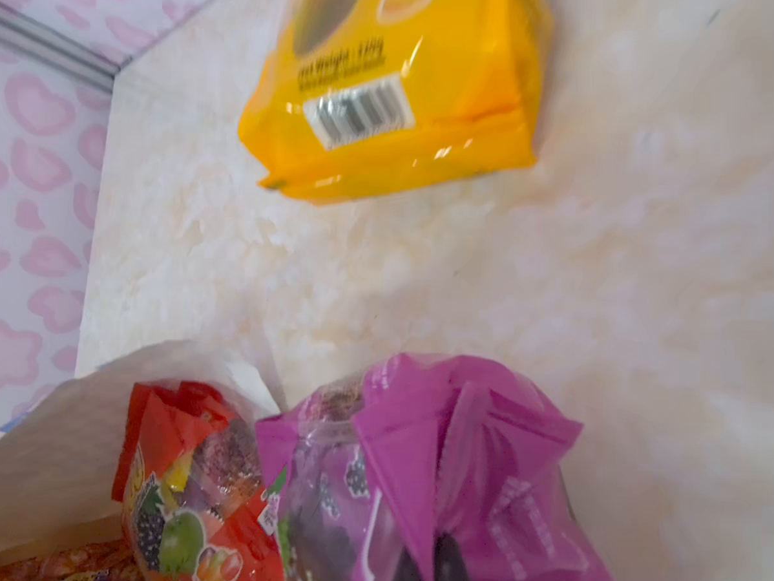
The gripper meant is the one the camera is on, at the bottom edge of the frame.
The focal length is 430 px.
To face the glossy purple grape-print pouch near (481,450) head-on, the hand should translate 1.4 centimeters to the right and 1.6 centimeters up.
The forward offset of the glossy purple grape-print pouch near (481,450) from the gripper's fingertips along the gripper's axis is 1.5 centimeters.
